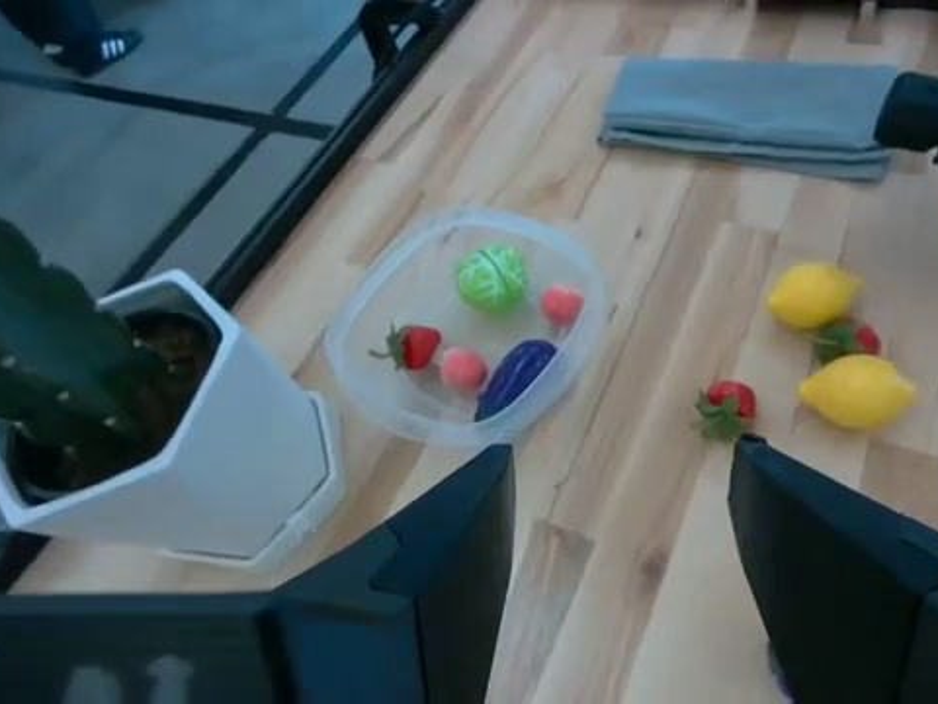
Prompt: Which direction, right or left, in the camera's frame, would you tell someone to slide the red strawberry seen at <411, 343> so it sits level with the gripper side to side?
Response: right

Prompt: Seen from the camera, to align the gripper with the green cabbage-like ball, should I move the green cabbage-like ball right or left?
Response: right

